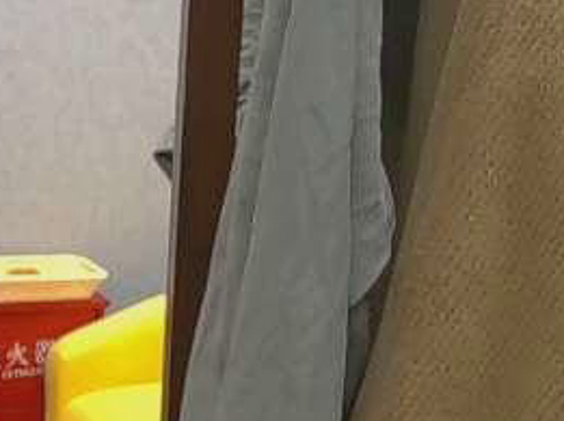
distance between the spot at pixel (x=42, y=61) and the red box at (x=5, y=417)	0.84m
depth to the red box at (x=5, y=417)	2.00m
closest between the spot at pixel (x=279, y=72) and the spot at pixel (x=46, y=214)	the spot at pixel (x=279, y=72)
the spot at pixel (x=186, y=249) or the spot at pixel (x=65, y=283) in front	the spot at pixel (x=186, y=249)
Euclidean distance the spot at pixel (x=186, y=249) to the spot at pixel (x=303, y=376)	0.25m
